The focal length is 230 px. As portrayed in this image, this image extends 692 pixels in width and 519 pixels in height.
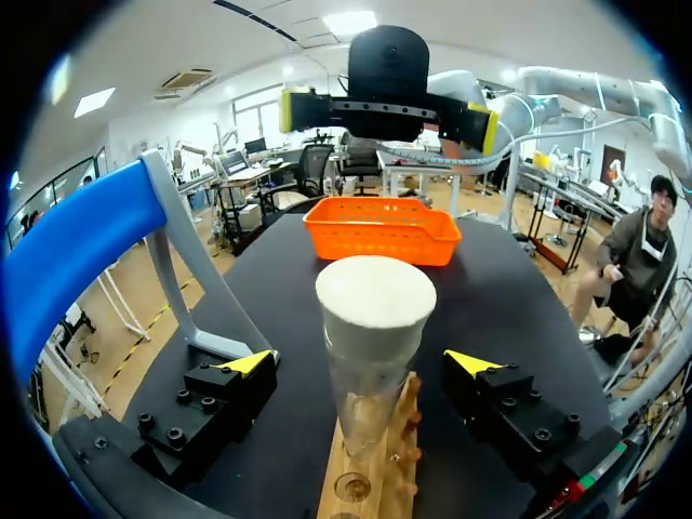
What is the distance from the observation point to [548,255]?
176.0 cm

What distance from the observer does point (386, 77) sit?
5.37 inches

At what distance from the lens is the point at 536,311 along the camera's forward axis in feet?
0.993

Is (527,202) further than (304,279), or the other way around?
(527,202)

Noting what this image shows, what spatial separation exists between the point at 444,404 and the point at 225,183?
2.047 metres

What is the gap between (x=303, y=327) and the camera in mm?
316

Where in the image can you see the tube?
(367, 401)

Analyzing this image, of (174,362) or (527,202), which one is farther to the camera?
(527,202)

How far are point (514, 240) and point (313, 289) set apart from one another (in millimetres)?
530

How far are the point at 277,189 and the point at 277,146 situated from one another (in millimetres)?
4223

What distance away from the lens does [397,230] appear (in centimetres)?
38.4

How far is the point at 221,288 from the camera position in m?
0.196

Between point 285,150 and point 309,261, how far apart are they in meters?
5.043

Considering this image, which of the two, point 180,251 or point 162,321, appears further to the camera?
point 162,321

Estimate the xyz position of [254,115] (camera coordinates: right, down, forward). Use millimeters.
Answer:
(-2630, -3990, 4453)

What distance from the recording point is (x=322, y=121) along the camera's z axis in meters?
0.158

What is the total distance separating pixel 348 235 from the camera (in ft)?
1.343

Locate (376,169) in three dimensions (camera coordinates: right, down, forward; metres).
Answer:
(0.243, -1.268, 2.667)
